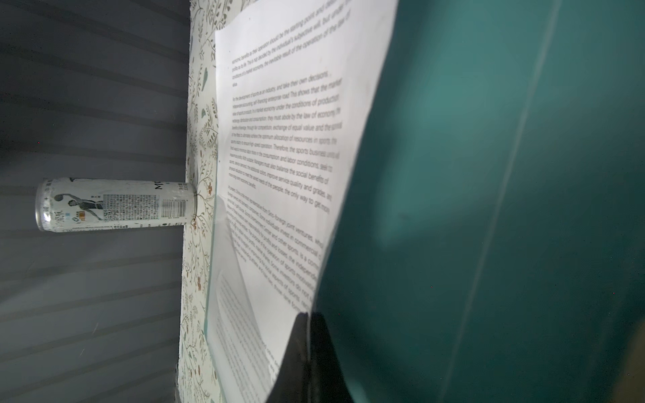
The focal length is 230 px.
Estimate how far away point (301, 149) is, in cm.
11.4
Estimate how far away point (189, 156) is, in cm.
35.7
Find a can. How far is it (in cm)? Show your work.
Position in the image: (77, 203)
Edge pixels: (115, 180), (115, 228)
Size in pixels = 228 - 180 = 48 px
Actual size ≈ 5.4 cm
Depth = focal length * actual size / size in pixels = 230 * 5.4 / 48 = 25.9 cm
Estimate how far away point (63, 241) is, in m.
0.34
